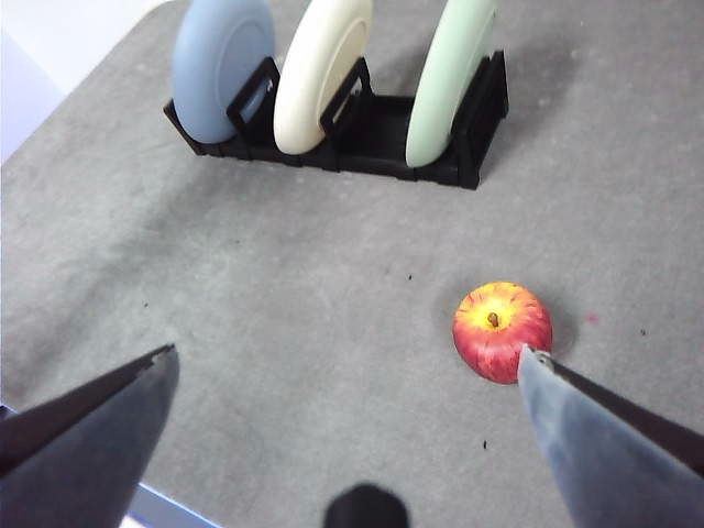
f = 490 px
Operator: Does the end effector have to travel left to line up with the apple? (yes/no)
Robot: no
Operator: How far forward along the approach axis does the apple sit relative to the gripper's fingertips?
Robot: That'd be 0.206 m.
